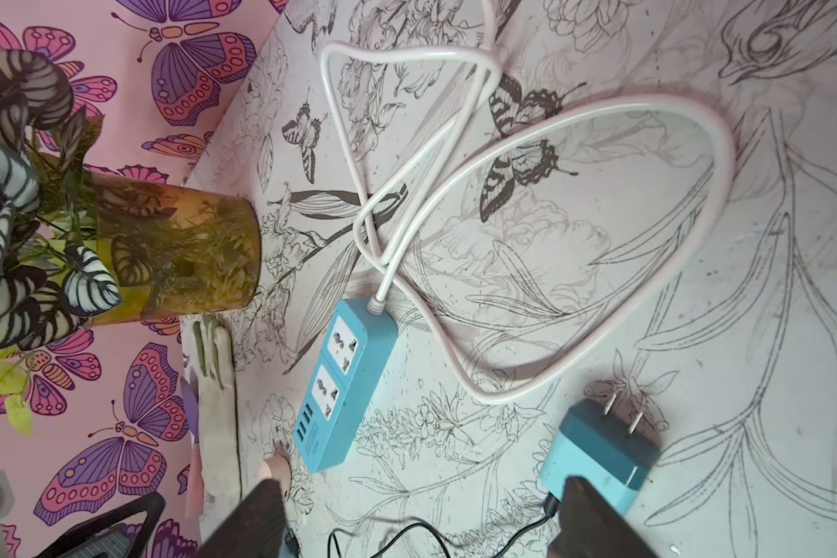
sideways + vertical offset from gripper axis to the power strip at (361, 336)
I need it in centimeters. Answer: left: 4.8 / down: 8.8
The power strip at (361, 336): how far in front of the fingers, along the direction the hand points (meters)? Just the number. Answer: 0.193
